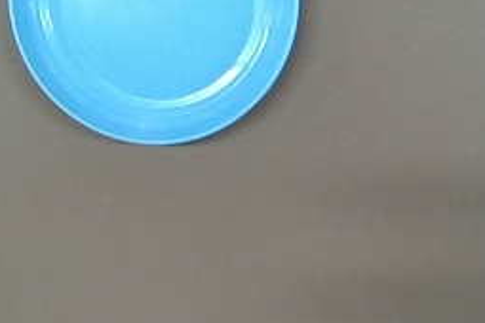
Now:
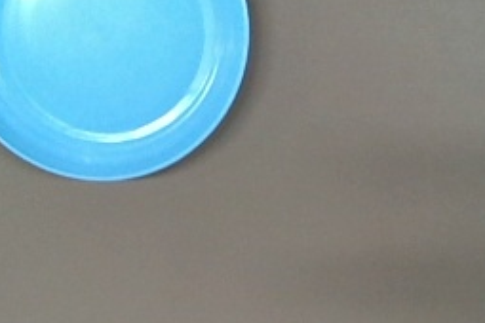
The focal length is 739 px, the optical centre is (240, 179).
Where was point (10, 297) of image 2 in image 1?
[49, 254]
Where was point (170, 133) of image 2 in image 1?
[215, 103]
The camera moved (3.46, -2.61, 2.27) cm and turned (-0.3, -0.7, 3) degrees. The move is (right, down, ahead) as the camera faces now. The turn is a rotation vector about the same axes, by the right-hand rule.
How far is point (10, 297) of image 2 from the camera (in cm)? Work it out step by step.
Same point in image 1: (49, 254)
Lens distortion: small
Without the rotation = (49, 254) rotated by (0.3, 0.7, -3) degrees = (63, 259)
Shift in x = 63 - 10 = 53 px
Pixels from centre = 63 - 240 = -177 px
Depth = (focal length * move right - pixels from centre * move ahead) / shift = (739 * 3.46 - (-177) * 2.27) / 53 = (2556.94 - (-401.79)) / 53 = 2958.73 / 53 = 55.8 cm
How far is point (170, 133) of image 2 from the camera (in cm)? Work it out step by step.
Same point in image 1: (215, 103)
Lens distortion: small
Without the rotation = (215, 103) rotated by (0.3, 0.7, -3) degrees = (220, 100)
Shift in x = 220 - 170 = 50 px
Pixels from centre = 220 - 240 = -20 px
Depth = (focal length * move right - pixels from centre * move ahead) / shift = (739 * 3.46 - (-20) * 2.27) / 50 = (2556.94 - (-45.4)) / 50 = 2602.34 / 50 = 52.0 cm
